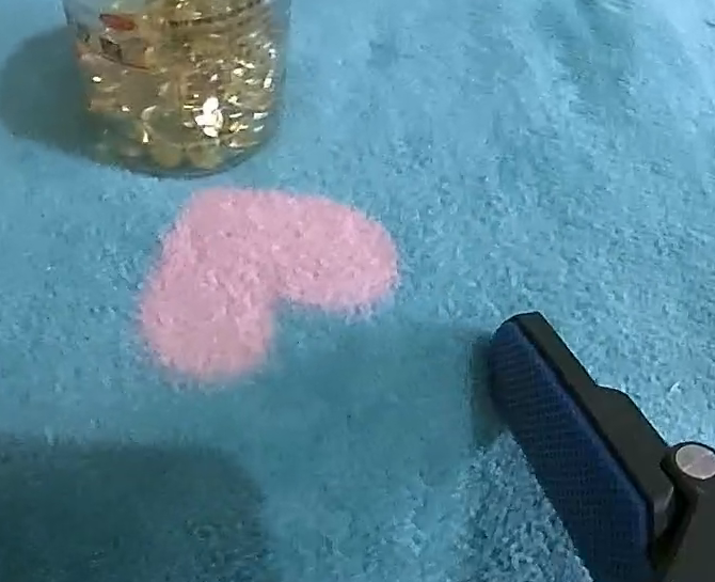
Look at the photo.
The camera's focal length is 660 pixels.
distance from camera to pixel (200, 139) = 4.9 inches
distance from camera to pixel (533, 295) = 5.1 inches
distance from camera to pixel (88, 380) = 4.2 inches
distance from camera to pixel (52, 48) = 5.5 inches
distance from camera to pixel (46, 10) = 5.8 inches
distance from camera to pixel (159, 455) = 4.1 inches
